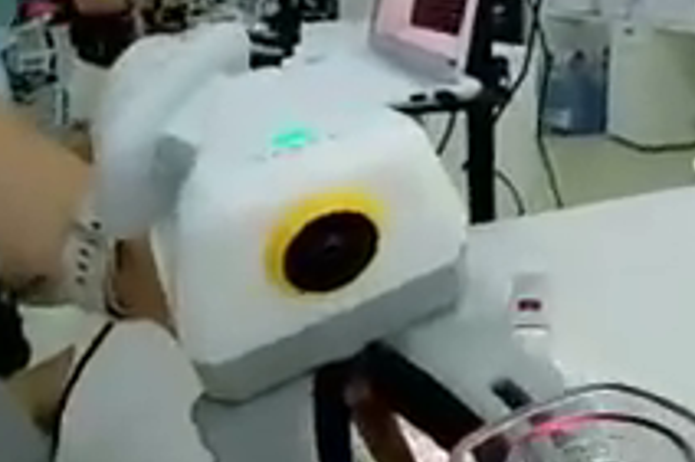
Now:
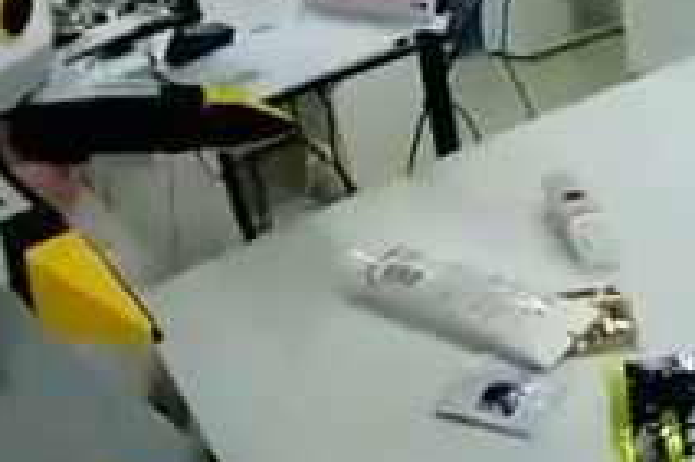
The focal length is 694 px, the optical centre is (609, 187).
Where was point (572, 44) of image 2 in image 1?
out of view
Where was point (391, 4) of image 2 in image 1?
[432, 57]
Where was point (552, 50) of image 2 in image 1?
[675, 146]
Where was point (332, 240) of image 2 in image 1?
hidden
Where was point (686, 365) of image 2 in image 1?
out of view
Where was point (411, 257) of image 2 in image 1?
hidden
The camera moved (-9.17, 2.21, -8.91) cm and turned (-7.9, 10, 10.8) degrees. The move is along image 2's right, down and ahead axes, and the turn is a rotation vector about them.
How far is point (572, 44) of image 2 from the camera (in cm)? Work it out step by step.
In image 1: out of view, so can't triangulate
Estimated depth ≈ 409.7 cm
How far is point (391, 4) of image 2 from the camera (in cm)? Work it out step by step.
In image 1: (432, 57)
Lens distortion: too large to triangulate
Estimated depth ≈ 72.7 cm
